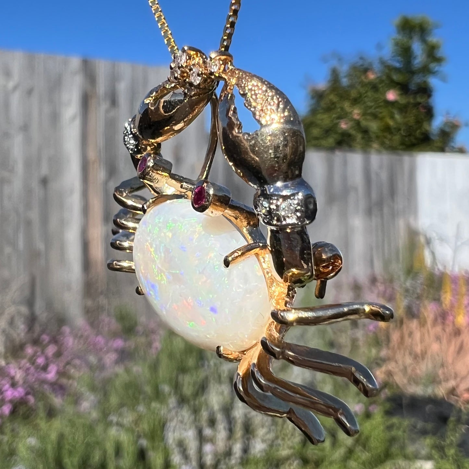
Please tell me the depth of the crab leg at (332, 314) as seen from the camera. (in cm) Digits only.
8.0
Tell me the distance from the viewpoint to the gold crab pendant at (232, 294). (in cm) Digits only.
8.9
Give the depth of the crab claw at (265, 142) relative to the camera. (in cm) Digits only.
8.1
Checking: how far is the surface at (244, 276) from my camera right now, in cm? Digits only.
8.8
